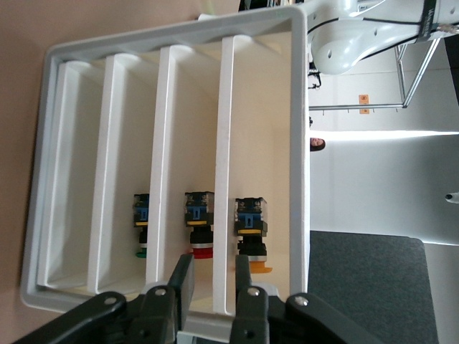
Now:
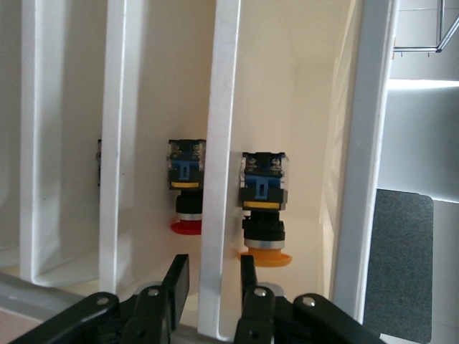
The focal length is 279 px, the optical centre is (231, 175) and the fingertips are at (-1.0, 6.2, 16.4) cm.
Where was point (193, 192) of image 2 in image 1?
[202, 227]
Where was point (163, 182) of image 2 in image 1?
[182, 222]
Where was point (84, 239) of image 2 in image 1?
[123, 268]
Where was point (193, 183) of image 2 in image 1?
[203, 221]
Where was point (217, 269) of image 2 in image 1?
[223, 277]
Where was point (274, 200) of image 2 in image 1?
[257, 227]
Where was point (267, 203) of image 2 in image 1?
[252, 229]
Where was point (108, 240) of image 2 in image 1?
[152, 262]
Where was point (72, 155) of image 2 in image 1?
[119, 206]
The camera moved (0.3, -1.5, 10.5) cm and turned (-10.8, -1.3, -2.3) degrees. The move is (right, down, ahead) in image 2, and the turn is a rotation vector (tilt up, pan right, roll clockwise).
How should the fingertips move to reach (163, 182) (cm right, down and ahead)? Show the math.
Same point in image 1: (182, 222)
Lens distortion: small
With the camera's turn undone = (182, 222) rotated by (10.8, 1.3, 2.3) degrees = (188, 167)
Shift in x = 188 - 163 = 25 px
Pixels from centre = 188 - 231 = -43 px
Depth = (focal length * move right - pixels from centre * move ahead) / shift = (279 * 0.3 - (-43) * 10.5) / 25 = (83.7 - (-451.5)) / 25 = 535.2 / 25 = 21.4 cm
Right of the camera = (x - centre x) * depth / focal length = (163 - 231) * 21.4 / 279 = -5.2 cm
Down from the camera = (y - centre y) * depth / focal length = (182 - 175) * 21.4 / 279 = 0.5 cm
From the fingertips = (right, down, depth) - fingertips = (-5.2, 0.5, 21.4) - (-1.0, 6.2, 16.4) = (-4.2, -5.7, 5.0) cm
Is that point where the fingertips would close? no
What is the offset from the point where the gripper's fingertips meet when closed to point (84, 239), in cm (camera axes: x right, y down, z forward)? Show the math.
Same point in image 1: (123, 268)
Lens distortion: small
With the camera's turn undone = (123, 268) rotated by (10.8, 1.3, 2.3) degrees = (132, 208)
Shift in x = 132 - 84 = 48 px
Pixels from centre = 132 - 231 = -99 px
Depth = (focal length * move right - pixels from centre * move ahead) / shift = (279 * 0.3 - (-99) * 10.5) / 48 = (83.7 - (-1039.5)) / 48 = 1123.2 / 48 = 23.4 cm
Right of the camera ~ -12.5 cm
Down from the camera ~ 5.5 cm
From the fingertips = (right, down, depth) - fingertips = (-12.5, 5.5, 23.4) - (-1.0, 6.2, 16.4) = (-11.5, -0.7, 7.0) cm
Is that point where the fingertips would close? no
